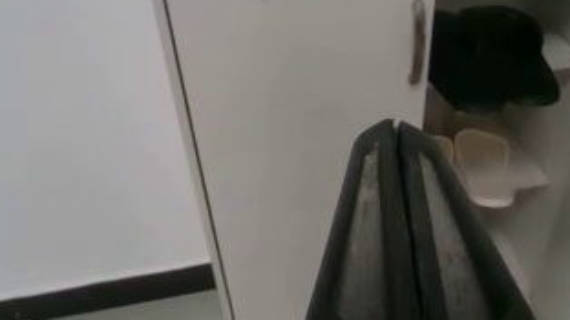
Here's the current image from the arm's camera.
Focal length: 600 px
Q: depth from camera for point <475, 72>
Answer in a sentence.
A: Point <475, 72> is at a depth of 781 millimeters.
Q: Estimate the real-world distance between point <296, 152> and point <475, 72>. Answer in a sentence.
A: The distance from point <296, 152> to point <475, 72> is 268 millimeters.
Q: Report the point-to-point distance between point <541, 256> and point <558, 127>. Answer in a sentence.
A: The vector from point <541, 256> to point <558, 127> has a length of 263 millimeters.
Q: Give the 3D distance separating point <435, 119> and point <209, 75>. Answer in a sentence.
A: Taking depth into account, point <435, 119> and point <209, 75> are 556 millimeters apart.
